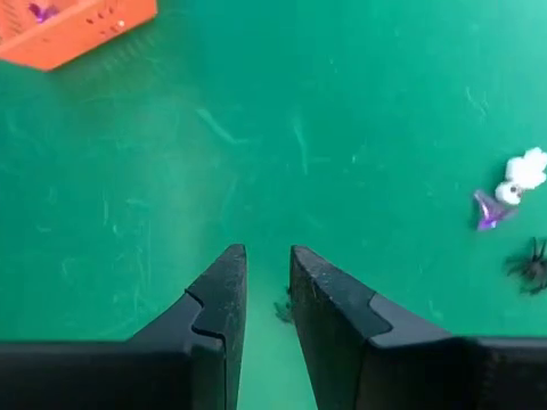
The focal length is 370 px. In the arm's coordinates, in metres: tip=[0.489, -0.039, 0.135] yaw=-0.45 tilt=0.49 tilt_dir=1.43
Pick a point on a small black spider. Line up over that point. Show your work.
Small black spider: at (537, 268)
Going straight down, the gripper lands at: (289, 254)
Offset right in the picture ≈ 0.148 m
Offset up in the picture ≈ -0.008 m
Picture right, in the arm's axes = (cos(yaw), sin(yaw)) = (cos(-0.45), sin(-0.45)) = (0.900, -0.435)
Picture up, in the arm's axes = (-sin(yaw), cos(yaw)) = (0.435, 0.900)
Move = offset right · picture right + offset up · picture up = 0.148 · (0.900, -0.435) + (-0.008) · (0.435, 0.900) = (0.130, -0.072) m
Target = tip + move = (0.489, -0.039) + (0.130, -0.072) = (0.619, -0.111) m
Distance to move = √(0.130² + (-0.072)²) = 0.149 m
Already lined up (within 0.02 m)? 0.149 ≥ 0.02, so no
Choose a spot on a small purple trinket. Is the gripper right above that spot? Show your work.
Small purple trinket: at (495, 211)
Going straight down, the gripper lands at: (289, 254)
Offset right in the picture ≈ 0.125 m
Offset up in the picture ≈ 0.026 m
Picture right, in the arm's axes = (cos(yaw), sin(yaw)) = (cos(-0.45), sin(-0.45)) = (0.900, -0.435)
Picture up, in the arm's axes = (-sin(yaw), cos(yaw)) = (0.435, 0.900)
Move = offset right · picture right + offset up · picture up = 0.125 · (0.900, -0.435) + 0.026 · (0.435, 0.900) = (0.124, -0.031) m
Target = tip + move = (0.489, -0.039) + (0.124, -0.031) = (0.613, -0.070) m
Distance to move = √(0.124² + (-0.031)²) = 0.128 m
Lined up (within 0.02 m)? 0.128 ≥ 0.02, so no
